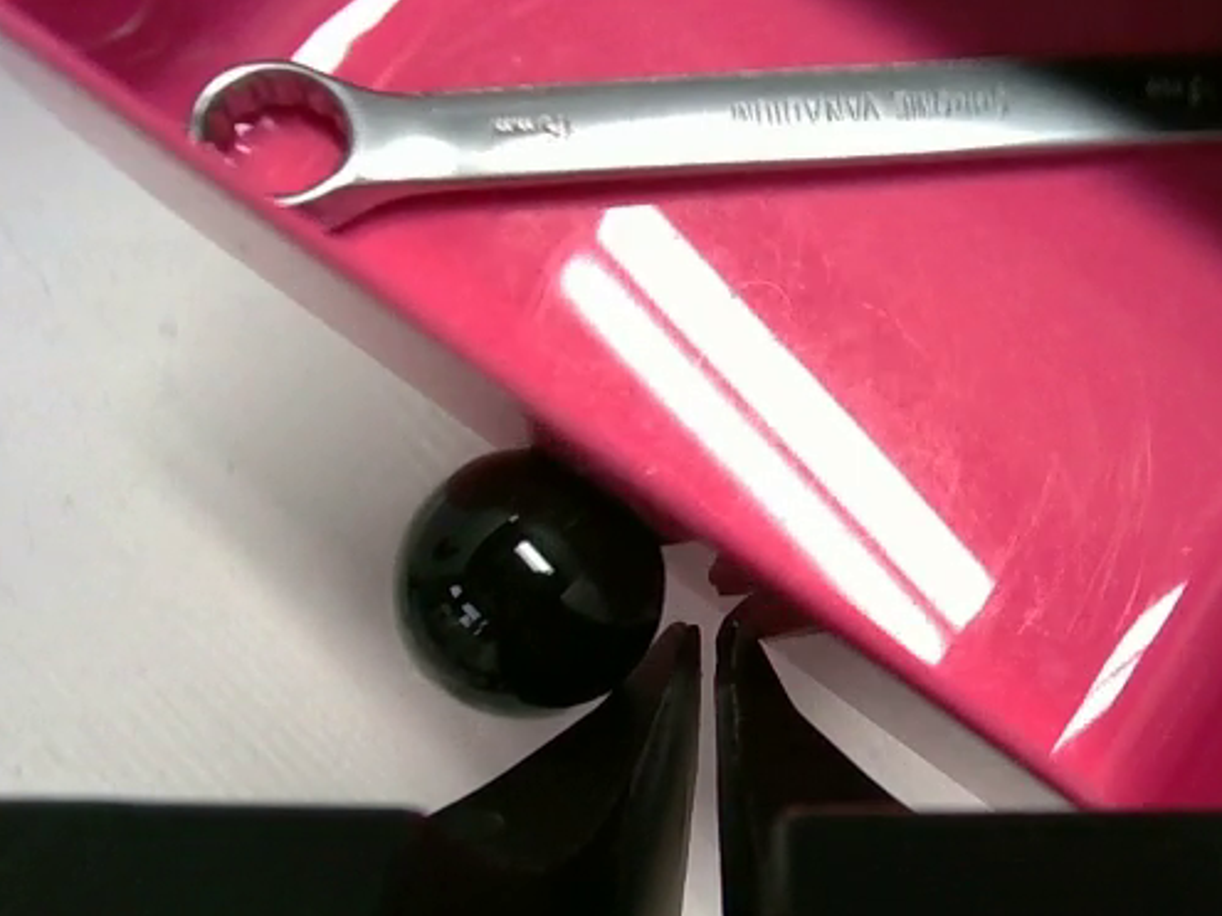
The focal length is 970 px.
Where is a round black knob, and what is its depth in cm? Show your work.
Position in the image: (527, 581)
Opposite edges: (420, 510), (631, 669)
Apparent size = sqrt((631 - 420)^2 + (669 - 510)^2) = 264 px
Real size ≈ 3.1 cm
Depth = focal length * real size / apparent size = 970 * 3.1 / 264 = 11.4 cm
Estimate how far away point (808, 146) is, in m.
0.138
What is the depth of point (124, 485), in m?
0.234
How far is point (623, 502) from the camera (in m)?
0.120
